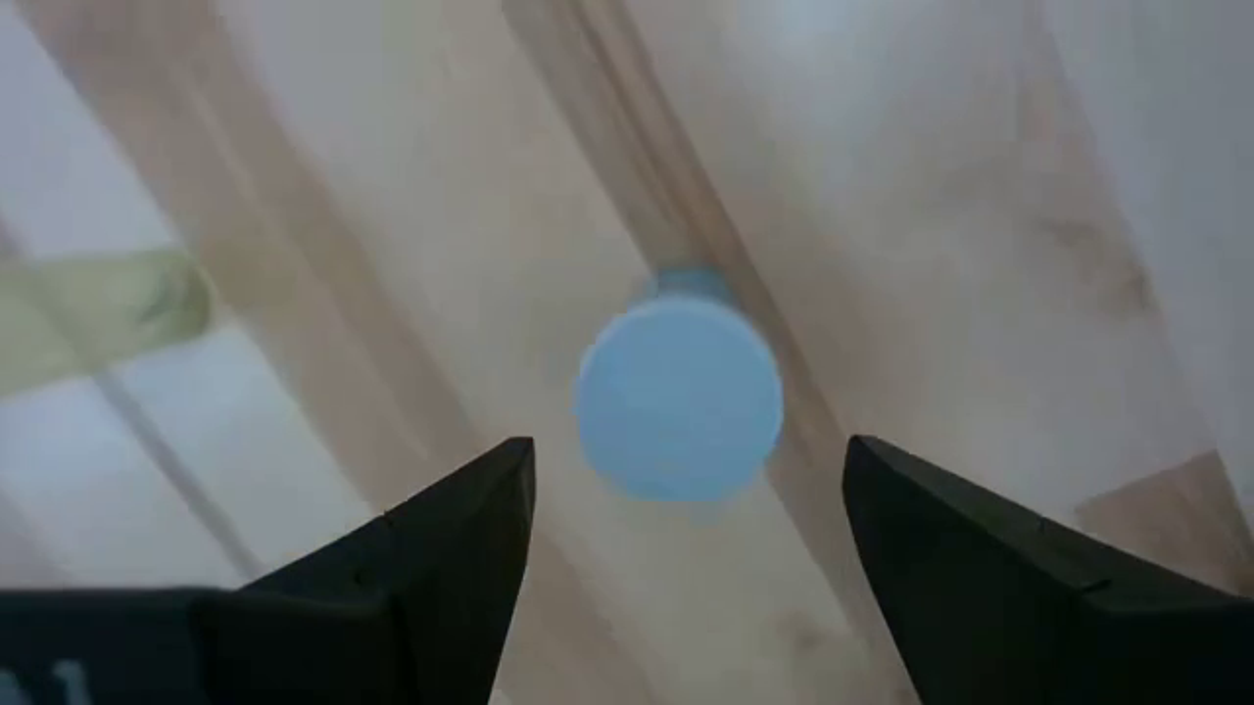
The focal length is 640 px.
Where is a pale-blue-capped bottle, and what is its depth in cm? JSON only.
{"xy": [678, 400], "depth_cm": 7.5}
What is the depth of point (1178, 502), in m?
0.134
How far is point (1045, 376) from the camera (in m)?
0.130
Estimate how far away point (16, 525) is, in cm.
16.4
